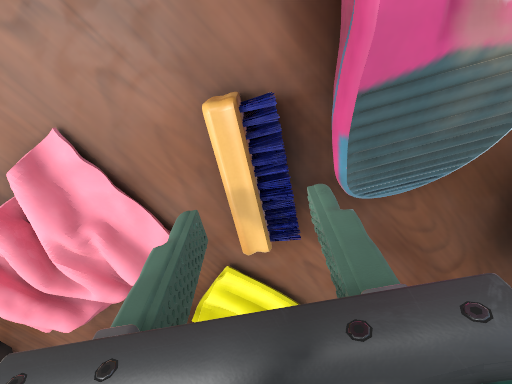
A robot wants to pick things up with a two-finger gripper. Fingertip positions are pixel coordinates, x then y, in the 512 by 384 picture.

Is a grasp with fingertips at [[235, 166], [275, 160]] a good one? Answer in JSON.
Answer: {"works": false, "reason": "too_narrow"}

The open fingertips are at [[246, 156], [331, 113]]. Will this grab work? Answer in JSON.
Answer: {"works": false, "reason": "finger_hits_object"}

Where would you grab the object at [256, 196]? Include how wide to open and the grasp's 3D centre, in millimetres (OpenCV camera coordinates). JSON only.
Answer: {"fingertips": [[213, 176], [300, 158]], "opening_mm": 66, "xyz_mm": [0, -18, 218]}

